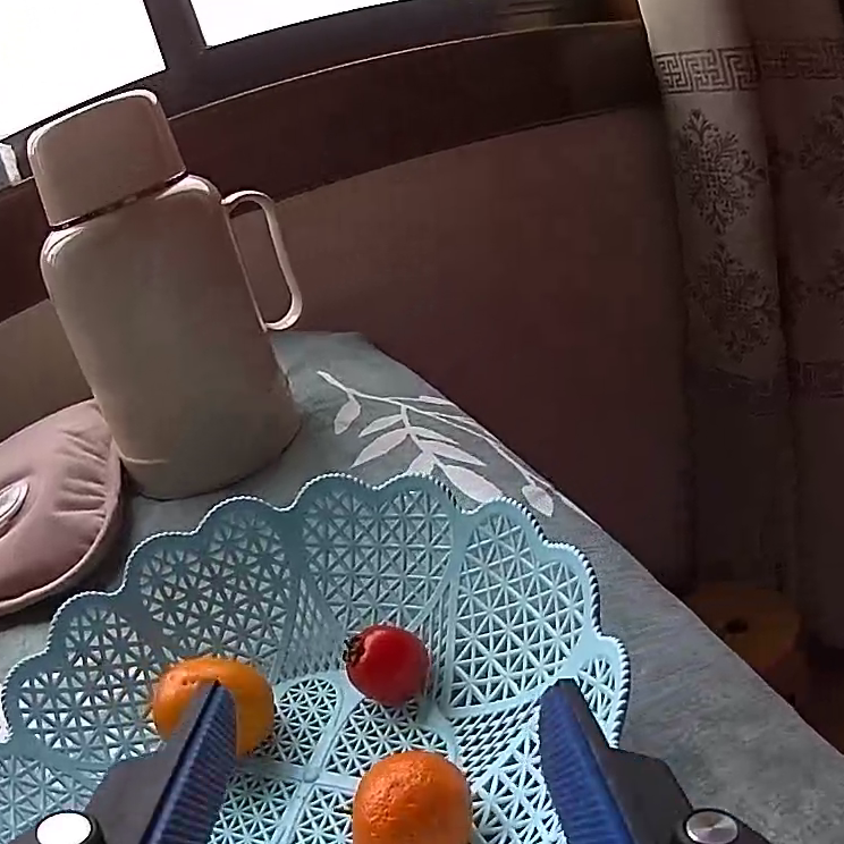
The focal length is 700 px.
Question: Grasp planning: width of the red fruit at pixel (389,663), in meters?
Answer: 0.034m

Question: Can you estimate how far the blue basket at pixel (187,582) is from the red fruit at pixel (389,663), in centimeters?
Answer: 9.9cm

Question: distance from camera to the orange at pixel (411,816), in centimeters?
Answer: 17.9cm

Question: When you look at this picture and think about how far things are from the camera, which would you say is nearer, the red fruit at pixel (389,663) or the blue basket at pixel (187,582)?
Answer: the red fruit

